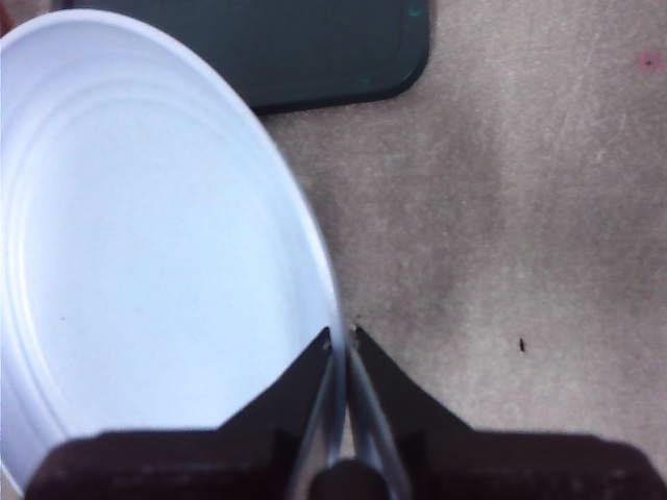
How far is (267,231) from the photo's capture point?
157 mm

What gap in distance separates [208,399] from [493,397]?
0.121 meters

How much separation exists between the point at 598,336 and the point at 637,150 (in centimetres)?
8.2

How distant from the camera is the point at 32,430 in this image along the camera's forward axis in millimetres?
201

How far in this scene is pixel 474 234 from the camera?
0.727 ft

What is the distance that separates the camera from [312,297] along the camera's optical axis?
149 millimetres

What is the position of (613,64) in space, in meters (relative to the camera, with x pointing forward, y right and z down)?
(0.211, 0.121, -0.083)

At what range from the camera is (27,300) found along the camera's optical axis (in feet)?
0.677

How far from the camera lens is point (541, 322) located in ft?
0.675

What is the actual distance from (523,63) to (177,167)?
0.549 ft

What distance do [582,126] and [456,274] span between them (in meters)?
0.086

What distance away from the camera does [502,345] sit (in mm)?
210

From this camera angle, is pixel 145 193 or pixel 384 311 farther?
pixel 384 311

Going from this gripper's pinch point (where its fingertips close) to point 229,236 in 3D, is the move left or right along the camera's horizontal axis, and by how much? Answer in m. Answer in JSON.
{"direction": "left", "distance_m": 0.040}

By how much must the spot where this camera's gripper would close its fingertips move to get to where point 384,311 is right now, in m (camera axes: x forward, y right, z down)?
(0.109, 0.020, 0.002)

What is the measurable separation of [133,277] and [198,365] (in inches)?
1.73

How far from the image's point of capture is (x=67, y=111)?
0.577 feet

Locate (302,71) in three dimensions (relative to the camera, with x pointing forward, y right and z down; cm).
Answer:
(26.3, -2.2, -9.9)

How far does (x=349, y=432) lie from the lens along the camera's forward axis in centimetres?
20.3

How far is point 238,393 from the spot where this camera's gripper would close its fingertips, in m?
0.066

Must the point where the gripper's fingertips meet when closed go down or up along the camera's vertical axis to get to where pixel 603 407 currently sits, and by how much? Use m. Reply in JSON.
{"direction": "down", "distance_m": 0.035}

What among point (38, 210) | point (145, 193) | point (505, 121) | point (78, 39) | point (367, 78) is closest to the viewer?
point (78, 39)

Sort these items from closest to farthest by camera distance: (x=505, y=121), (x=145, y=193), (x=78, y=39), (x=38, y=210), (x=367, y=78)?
(x=78, y=39)
(x=145, y=193)
(x=38, y=210)
(x=505, y=121)
(x=367, y=78)

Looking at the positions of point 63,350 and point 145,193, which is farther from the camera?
point 63,350

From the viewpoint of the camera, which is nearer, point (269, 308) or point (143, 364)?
point (269, 308)

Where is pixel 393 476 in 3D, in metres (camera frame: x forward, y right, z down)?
(0.076, 0.008, 0.037)

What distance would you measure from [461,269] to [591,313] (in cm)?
5.7
